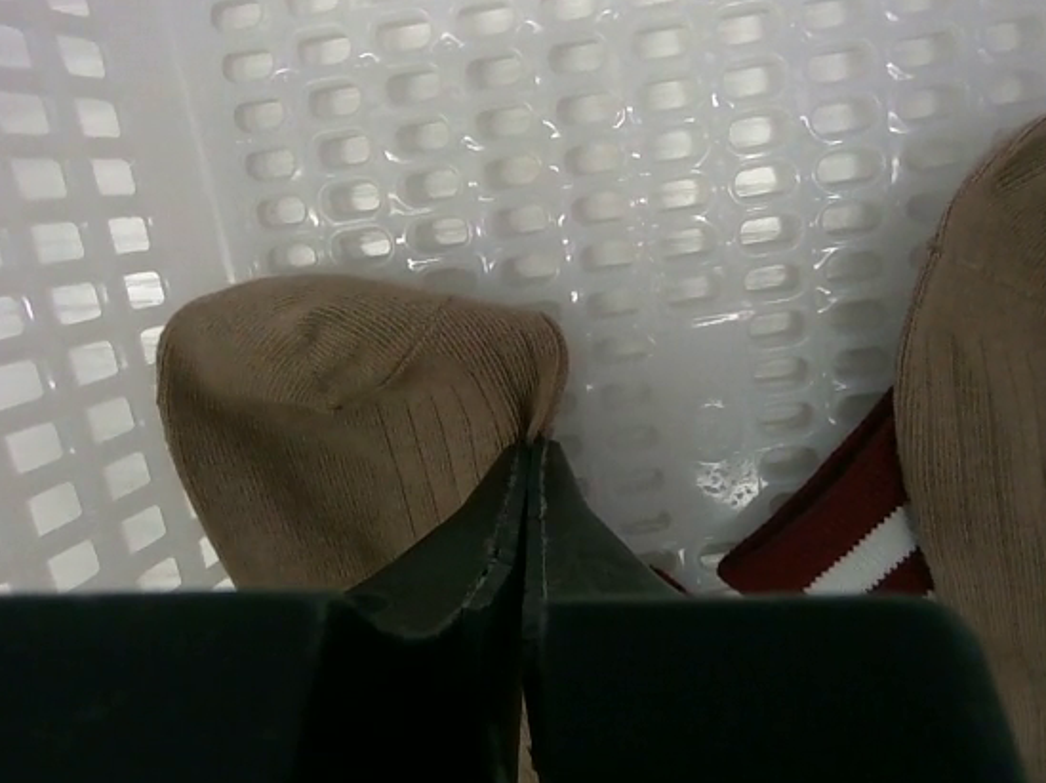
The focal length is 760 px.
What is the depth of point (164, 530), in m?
0.17
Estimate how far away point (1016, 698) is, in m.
0.15
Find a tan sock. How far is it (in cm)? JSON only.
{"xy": [328, 395], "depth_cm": 14.8}
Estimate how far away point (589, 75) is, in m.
0.15
